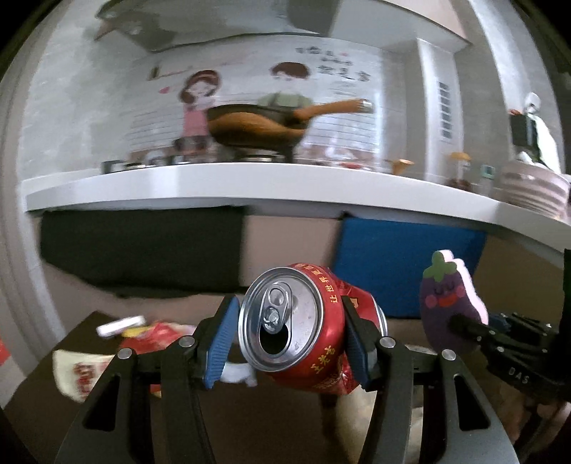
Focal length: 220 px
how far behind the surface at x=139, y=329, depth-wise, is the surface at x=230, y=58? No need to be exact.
About 13 inches further away.
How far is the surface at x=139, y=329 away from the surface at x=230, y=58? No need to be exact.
Just about 42 inches.
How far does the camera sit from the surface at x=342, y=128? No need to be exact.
I'd estimate 32 inches.
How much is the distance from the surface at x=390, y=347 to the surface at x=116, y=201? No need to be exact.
That's roughly 19 inches.
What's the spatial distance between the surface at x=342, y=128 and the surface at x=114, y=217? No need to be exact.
They're about 33 inches apart.
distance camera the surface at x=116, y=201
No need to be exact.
About 13 inches.
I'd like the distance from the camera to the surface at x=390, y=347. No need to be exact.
It's 3 inches away.
